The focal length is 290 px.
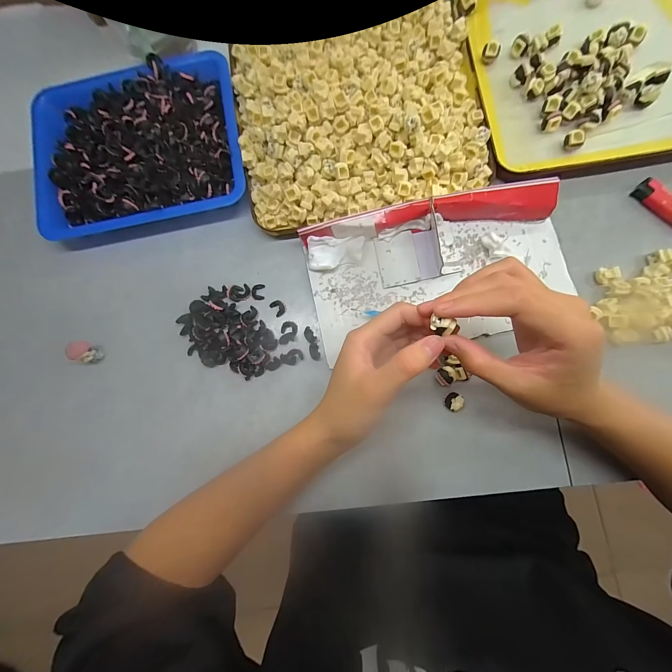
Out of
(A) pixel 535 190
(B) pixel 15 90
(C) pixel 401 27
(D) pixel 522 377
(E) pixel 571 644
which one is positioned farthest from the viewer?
(B) pixel 15 90

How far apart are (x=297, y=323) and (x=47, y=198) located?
286 millimetres

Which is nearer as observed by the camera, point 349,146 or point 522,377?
point 522,377

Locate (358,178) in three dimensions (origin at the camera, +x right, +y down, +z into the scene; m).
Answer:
(0.021, -0.151, 0.273)

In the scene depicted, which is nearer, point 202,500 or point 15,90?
point 202,500

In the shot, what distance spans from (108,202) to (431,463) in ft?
1.290

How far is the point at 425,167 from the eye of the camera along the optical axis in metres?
0.264

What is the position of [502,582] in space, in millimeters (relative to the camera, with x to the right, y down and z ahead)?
(143, 213, 246)

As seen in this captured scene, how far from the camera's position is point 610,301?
0.838 ft

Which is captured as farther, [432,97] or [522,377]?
[432,97]

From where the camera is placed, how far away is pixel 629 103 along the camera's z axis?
0.269 metres

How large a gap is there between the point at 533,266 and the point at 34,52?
627mm

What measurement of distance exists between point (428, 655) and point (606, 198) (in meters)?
0.409

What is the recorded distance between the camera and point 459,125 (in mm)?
283

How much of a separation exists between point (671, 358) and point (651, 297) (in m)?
0.062

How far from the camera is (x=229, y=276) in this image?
11.70 inches

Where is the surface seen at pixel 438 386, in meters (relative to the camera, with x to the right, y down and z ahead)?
(0.097, 0.048, 0.271)

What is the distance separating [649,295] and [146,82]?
1.681 feet

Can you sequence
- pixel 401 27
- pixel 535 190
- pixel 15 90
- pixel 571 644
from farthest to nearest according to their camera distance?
pixel 15 90 > pixel 401 27 > pixel 535 190 > pixel 571 644

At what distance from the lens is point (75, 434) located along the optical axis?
622mm

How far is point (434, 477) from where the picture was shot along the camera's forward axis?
0.853 ft

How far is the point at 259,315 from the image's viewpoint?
28.8 cm

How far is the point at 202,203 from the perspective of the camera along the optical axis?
0.956ft
